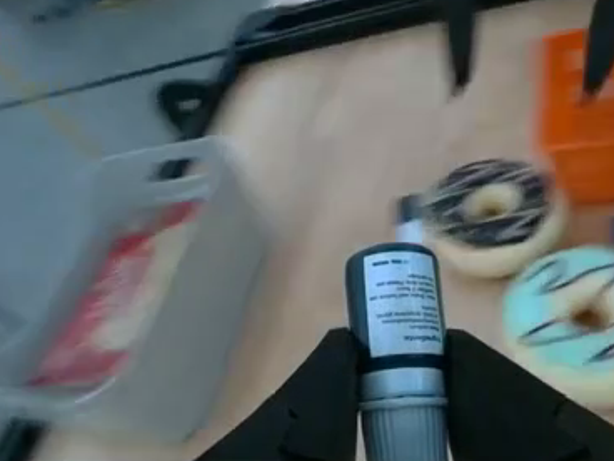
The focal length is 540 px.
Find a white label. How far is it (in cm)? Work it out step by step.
Pixel: (399, 271)
Edge pixels: (399, 251), (406, 352)
Apparent size = sqrt((406 - 399)**2 + (352 - 251)**2) = 101 px
True size ~ 2.0 cm
Depth = focal length * true size / apparent size = 540 * 2.0 / 101 = 10.7 cm
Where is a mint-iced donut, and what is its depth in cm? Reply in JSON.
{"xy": [603, 359], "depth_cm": 23.8}
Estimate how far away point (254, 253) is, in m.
0.390
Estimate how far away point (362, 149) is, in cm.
44.0
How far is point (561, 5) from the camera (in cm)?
46.3
